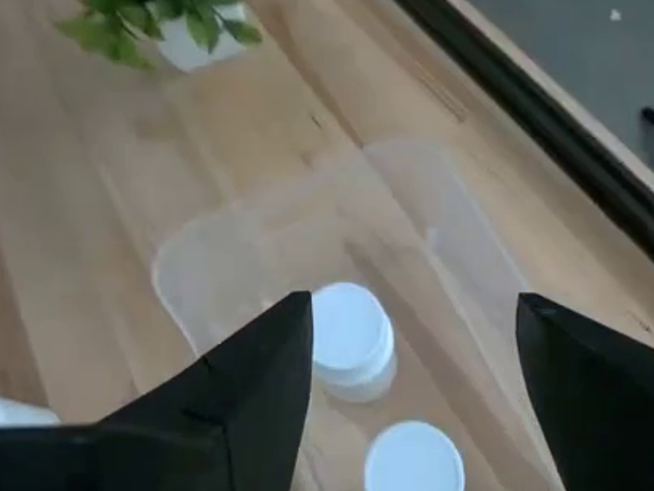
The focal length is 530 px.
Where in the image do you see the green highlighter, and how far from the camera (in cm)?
I don't see the green highlighter anywhere in the frame.

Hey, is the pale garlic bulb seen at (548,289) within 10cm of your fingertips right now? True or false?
No pale garlic bulb in view, so I can't say.

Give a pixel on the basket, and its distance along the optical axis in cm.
(330,238), 31.3cm

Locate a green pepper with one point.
I'd need a view that shows the green pepper, and this one doesn't.

